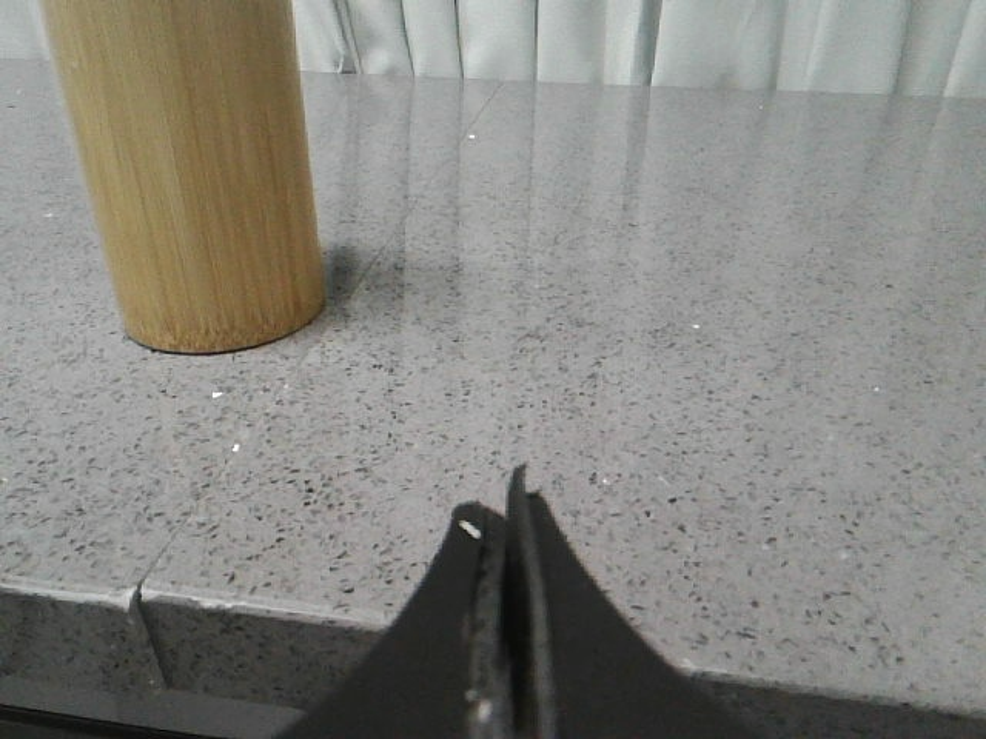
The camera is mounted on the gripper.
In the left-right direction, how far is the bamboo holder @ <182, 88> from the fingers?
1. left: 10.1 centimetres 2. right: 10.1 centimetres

1. left: 10.1 centimetres

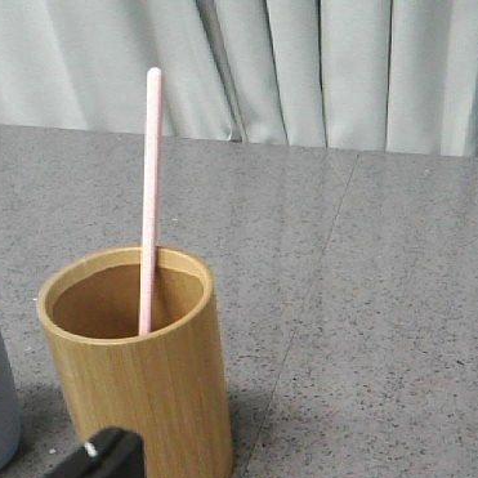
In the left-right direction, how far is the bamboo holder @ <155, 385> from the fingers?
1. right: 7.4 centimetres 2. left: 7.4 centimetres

2. left: 7.4 centimetres

